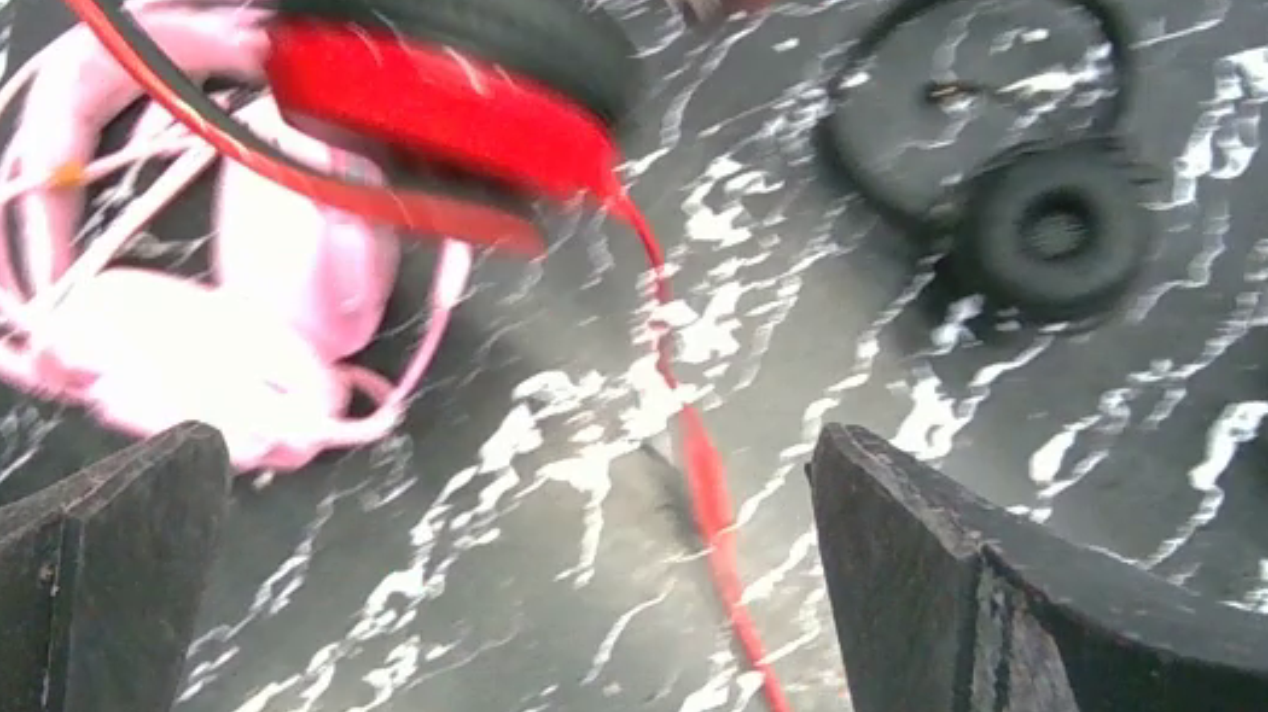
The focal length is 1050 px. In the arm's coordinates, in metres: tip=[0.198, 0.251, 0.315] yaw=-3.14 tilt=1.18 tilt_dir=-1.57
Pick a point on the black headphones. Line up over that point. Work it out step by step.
Black headphones: at (1039, 228)
Going straight down, the gripper lands at: (531, 579)
Error right in the picture ~ 0.208 m
Error up in the picture ~ 0.135 m
Picture right, in the arm's axes = (cos(yaw), sin(yaw)) = (cos(-3.14), sin(-3.14)) = (-1.000, -0.002)
Picture up, in the arm's axes = (-sin(yaw), cos(yaw)) = (0.002, -1.000)
Move = error right * picture right + error up * picture up = 0.208 * (-1.000, -0.002) + 0.135 * (0.002, -1.000) = (-0.208, -0.135) m
Target = tip + move = (0.198, 0.251) + (-0.208, -0.135) = (-0.010, 0.116) m
Length of the move = sqrt((-0.208)**2 + (-0.135)**2) = 0.248 m
Lined up before moving (within 0.02 m)? 0.248 >= 0.02, so no
